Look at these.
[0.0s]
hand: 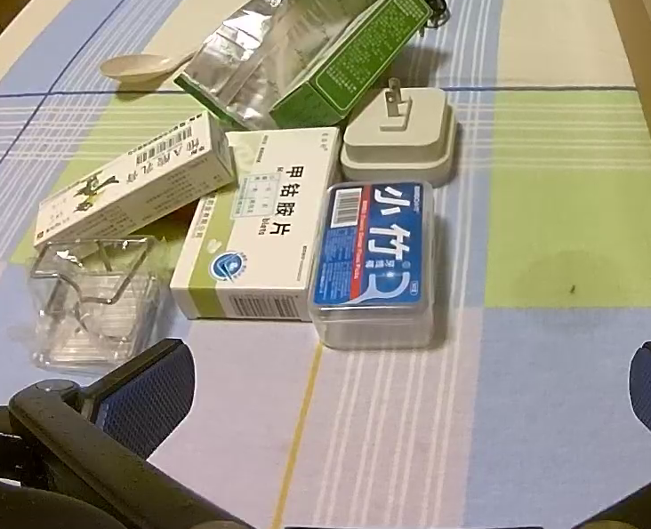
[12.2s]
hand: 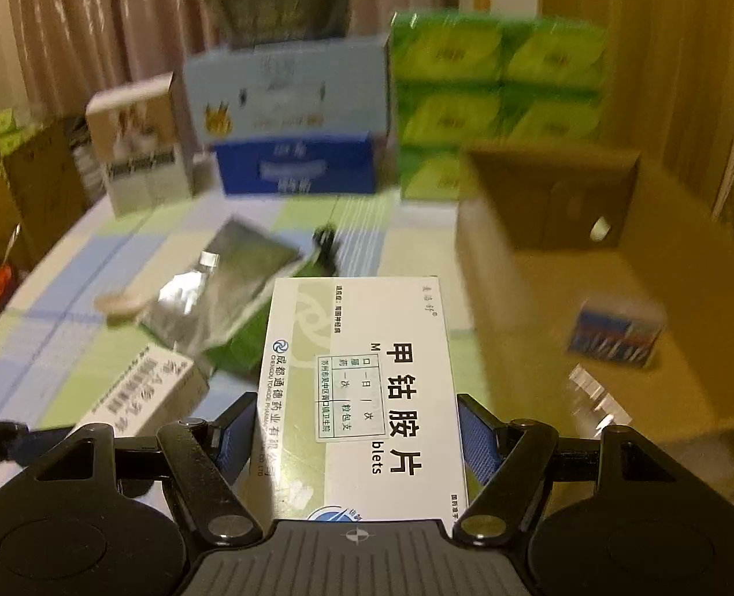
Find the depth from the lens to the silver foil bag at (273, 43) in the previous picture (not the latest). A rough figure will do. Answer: The depth of the silver foil bag at (273, 43) in the previous picture (not the latest) is 42cm.
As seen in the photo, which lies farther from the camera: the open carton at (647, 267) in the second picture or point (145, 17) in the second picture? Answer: Of the open carton at (647, 267) in the second picture and point (145, 17) in the second picture, the more remote from the camera is point (145, 17) in the second picture.
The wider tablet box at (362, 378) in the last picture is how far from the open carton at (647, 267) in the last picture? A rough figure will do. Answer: The wider tablet box at (362, 378) in the last picture lies at a distance from the open carton at (647, 267) in the last picture of about 41cm.
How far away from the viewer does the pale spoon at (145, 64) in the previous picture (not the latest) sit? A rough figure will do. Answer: The distance between the lens and the pale spoon at (145, 64) in the previous picture (not the latest) is 50cm.
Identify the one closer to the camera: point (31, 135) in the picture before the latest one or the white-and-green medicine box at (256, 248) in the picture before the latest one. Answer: In the depth comparison of point (31, 135) in the picture before the latest one and the white-and-green medicine box at (256, 248) in the picture before the latest one, the closer one is the white-and-green medicine box at (256, 248) in the picture before the latest one.
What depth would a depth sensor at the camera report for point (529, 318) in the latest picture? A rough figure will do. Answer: The distance from the camera to point (529, 318) in the latest picture is 21cm.
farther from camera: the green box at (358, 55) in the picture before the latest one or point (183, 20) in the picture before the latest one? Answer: Between the green box at (358, 55) in the picture before the latest one and point (183, 20) in the picture before the latest one, the one lying at greater depth is point (183, 20) in the picture before the latest one.
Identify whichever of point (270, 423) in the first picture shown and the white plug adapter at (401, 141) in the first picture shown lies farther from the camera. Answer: Measured from the camera, the farther of point (270, 423) in the first picture shown and the white plug adapter at (401, 141) in the first picture shown is the white plug adapter at (401, 141) in the first picture shown.
